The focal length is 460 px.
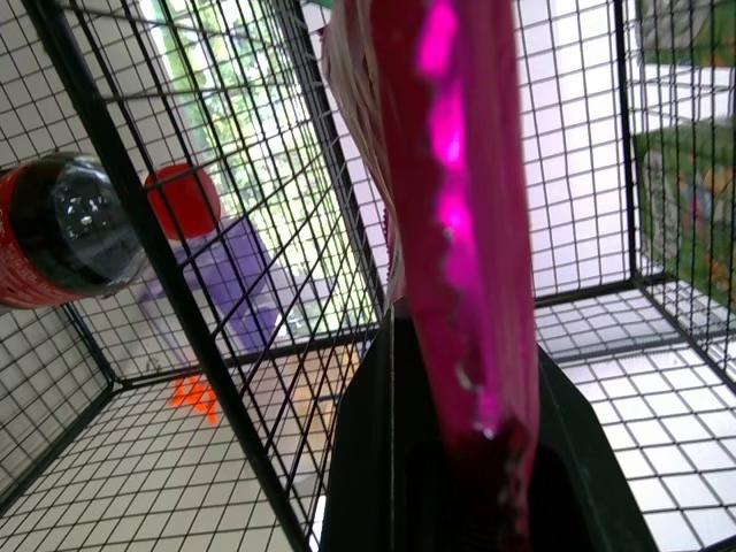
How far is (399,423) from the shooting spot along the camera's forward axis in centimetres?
6.5

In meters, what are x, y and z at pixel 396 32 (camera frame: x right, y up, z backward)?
(0.004, 0.025, -0.047)

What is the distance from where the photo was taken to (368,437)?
65 millimetres

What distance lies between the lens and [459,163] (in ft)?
0.157

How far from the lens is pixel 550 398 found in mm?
69

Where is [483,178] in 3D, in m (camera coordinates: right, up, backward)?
(0.013, 0.010, -0.049)

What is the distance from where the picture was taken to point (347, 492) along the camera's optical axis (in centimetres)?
6.0

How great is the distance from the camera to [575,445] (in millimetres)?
63

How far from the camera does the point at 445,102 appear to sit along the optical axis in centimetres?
4.6

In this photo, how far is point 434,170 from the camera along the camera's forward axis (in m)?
0.049

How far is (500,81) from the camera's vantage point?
4.7 cm

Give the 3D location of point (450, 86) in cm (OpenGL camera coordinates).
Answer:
(0.9, 1.9, -4.6)
